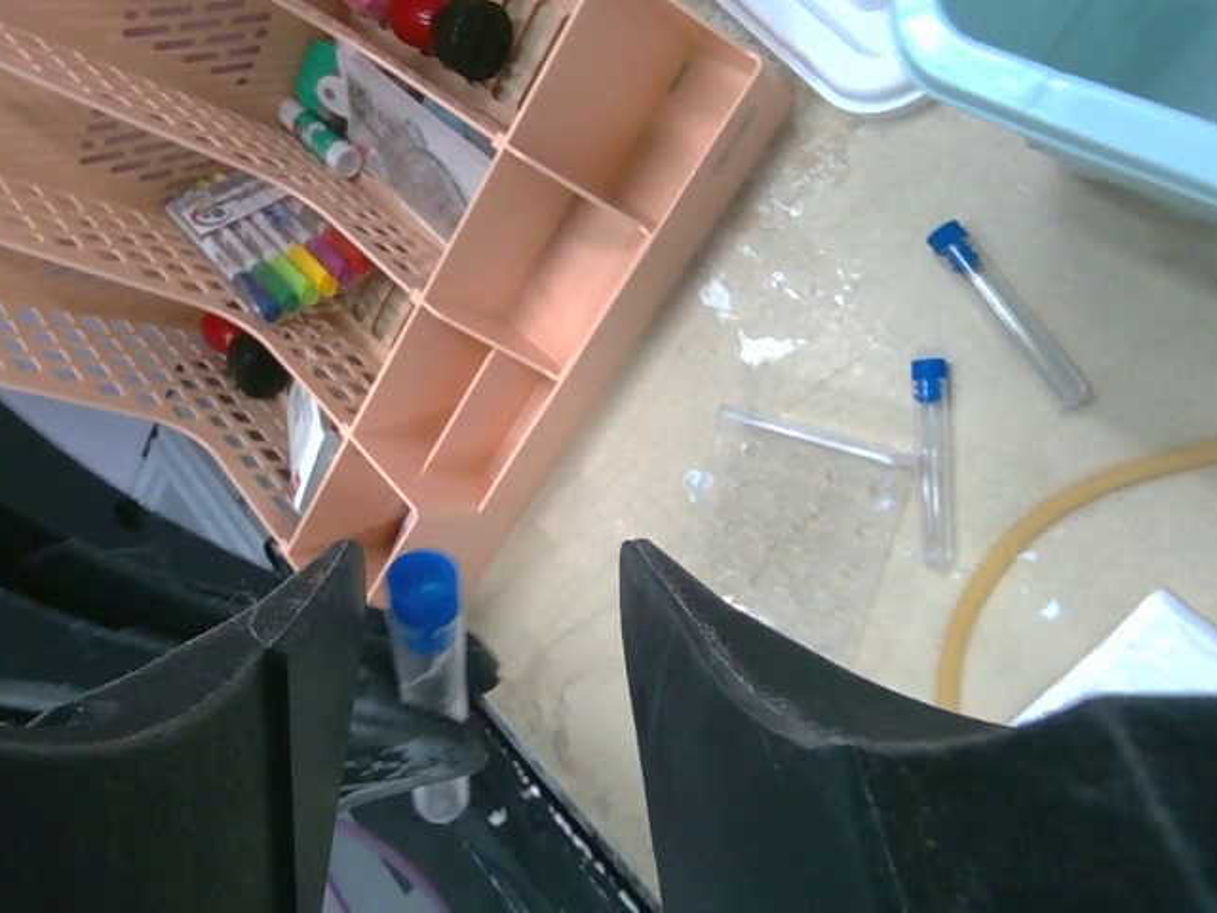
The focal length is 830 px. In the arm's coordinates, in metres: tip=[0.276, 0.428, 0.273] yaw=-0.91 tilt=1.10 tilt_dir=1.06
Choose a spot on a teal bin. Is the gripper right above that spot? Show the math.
Teal bin: pixel (1063, 80)
Going straight down, the gripper lands at: (865, 537)
Error right in the picture: about 0.085 m
Error up in the picture: about 0.108 m
Picture right, in the arm's axes = (cos(yaw), sin(yaw)) = (cos(-0.91), sin(-0.91)) = (0.614, -0.790)
Picture up, in the arm's axes = (-sin(yaw), cos(yaw)) = (0.790, 0.614)
Move = error right * picture right + error up * picture up = 0.085 * (0.614, -0.790) + 0.108 * (0.790, 0.614) = (0.138, -0.001) m
Target = tip + move = (0.276, 0.428) + (0.138, -0.001) = (0.414, 0.427) m
Distance to move = sqrt(0.138^2 + (-0.001)^2) = 0.138 m
Lined up (within 0.02 m)? 0.138 >= 0.02, so no
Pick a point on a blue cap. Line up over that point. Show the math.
Blue cap: pixel (426, 607)
Going straight down, the gripper lands at: (865, 537)
Error right in the picture: about -0.007 m
Error up in the picture: about -0.009 m
Picture right, in the arm's axes = (cos(yaw), sin(yaw)) = (cos(-0.91), sin(-0.91)) = (0.614, -0.790)
Picture up, in the arm's axes = (-sin(yaw), cos(yaw)) = (0.790, 0.614)
Move = error right * picture right + error up * picture up = -0.007 * (0.614, -0.790) + (-0.009) * (0.790, 0.614) = (-0.011, 0.000) m
Target = tip + move = (0.276, 0.428) + (-0.011, 0.000) = (0.265, 0.428) m
Distance to move = sqrt((-0.011)^2 + 0.000^2) = 0.011 m
Already lined up (within 0.02 m)? 0.011 < 0.02, so yes
